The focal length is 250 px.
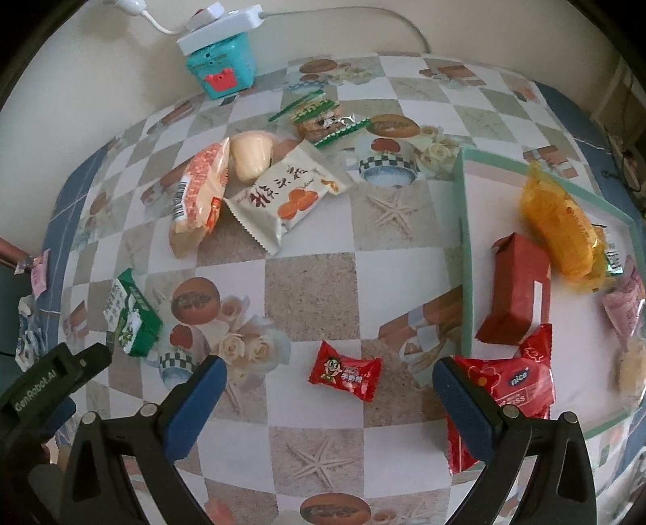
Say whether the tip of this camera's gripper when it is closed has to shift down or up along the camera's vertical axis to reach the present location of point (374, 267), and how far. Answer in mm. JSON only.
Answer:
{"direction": "up", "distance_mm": 48}

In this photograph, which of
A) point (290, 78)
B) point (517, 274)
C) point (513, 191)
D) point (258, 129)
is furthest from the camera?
point (290, 78)

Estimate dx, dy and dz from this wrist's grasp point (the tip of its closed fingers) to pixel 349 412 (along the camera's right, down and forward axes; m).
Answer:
(0.014, 0.048, 0.020)

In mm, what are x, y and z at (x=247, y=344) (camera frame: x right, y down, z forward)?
(-58, 43, 169)

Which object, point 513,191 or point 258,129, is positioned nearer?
point 513,191

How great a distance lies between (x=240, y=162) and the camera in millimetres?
179

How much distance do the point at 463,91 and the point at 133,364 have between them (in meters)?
0.488

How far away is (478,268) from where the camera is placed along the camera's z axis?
0.157m

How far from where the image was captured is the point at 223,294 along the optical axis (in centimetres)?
18.1

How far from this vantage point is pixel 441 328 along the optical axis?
0.155 metres

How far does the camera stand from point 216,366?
0.304 feet

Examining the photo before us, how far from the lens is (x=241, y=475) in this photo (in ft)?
0.469

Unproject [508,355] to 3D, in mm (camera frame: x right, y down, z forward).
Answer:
(131, 51, 140)

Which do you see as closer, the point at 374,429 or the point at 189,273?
the point at 374,429

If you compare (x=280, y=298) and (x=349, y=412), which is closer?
(x=349, y=412)

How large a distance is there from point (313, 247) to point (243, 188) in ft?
0.276

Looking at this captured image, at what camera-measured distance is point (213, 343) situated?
172 millimetres

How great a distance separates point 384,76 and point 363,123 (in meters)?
0.130

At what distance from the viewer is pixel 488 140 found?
0.187 meters

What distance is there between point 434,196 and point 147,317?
26.0 centimetres

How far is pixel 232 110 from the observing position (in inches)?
9.59

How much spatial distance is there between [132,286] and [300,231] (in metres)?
0.175

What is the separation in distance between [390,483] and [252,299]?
171 mm

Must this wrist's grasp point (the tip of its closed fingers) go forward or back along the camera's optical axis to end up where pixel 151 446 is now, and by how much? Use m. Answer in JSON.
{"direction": "back", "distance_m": 0.084}

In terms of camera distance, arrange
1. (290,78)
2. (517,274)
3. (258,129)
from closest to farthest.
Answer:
(517,274)
(258,129)
(290,78)

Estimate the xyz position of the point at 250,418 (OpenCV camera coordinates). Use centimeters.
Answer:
(-5.6, 9.7, 15.5)

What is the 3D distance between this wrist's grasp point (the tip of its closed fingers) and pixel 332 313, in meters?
0.041
